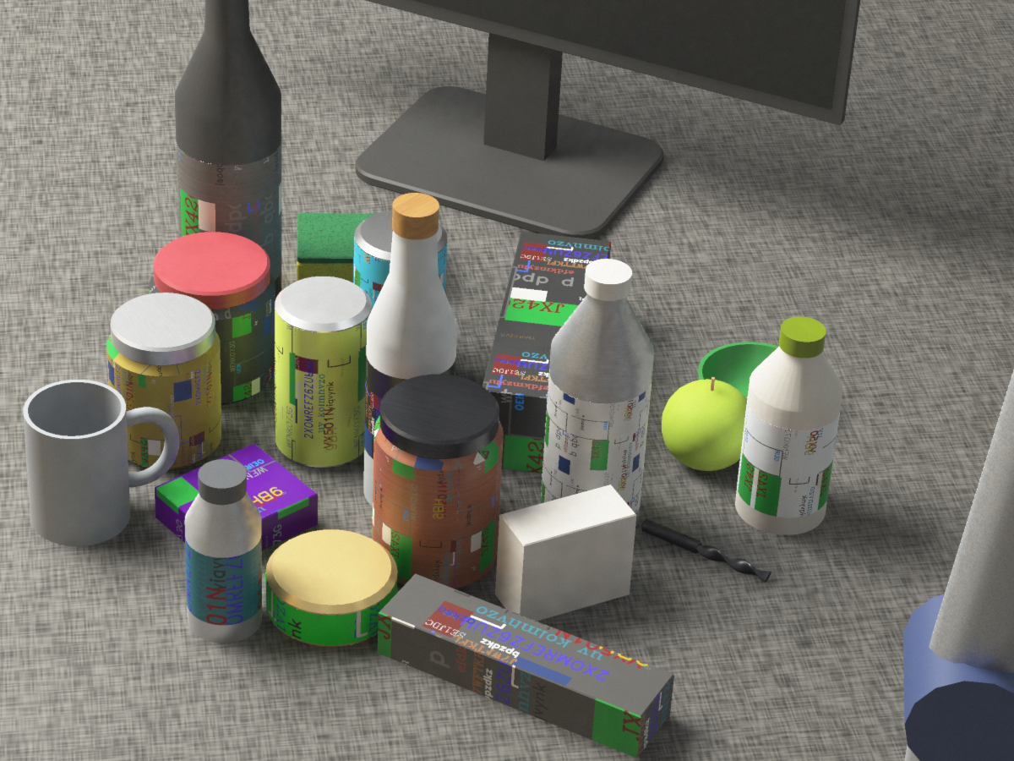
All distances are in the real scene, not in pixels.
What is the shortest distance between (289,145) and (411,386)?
54.2 cm

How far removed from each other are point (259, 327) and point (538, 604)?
1.028 ft

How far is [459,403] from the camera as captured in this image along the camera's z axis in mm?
1767

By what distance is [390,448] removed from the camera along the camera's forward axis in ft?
5.751

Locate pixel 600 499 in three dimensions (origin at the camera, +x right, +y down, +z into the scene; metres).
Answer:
(0.061, 0.077, 1.785)

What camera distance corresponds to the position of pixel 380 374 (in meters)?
1.810

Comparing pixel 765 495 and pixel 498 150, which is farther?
pixel 498 150

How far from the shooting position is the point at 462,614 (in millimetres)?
1735

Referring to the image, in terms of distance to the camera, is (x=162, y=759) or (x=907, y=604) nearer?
(x=162, y=759)

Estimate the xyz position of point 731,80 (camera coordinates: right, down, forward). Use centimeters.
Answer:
(17.3, -23.2, 211.9)

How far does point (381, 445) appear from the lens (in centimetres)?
175.9

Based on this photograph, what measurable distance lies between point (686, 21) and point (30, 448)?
635mm

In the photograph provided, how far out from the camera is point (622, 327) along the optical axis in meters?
1.772

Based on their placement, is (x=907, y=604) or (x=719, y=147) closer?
(x=907, y=604)

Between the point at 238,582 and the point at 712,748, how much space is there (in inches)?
12.40

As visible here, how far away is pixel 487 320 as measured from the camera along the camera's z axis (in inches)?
81.52

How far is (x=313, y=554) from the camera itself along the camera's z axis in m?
1.777
